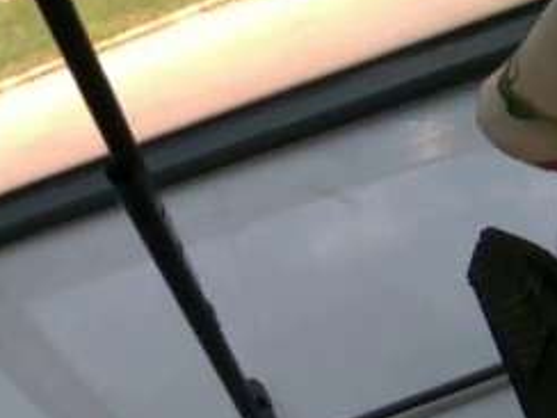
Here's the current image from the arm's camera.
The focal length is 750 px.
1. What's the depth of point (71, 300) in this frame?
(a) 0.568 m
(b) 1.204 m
(b)
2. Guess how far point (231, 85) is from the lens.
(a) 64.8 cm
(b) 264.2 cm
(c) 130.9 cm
(c)
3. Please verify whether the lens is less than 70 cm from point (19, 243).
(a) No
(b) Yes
(a)
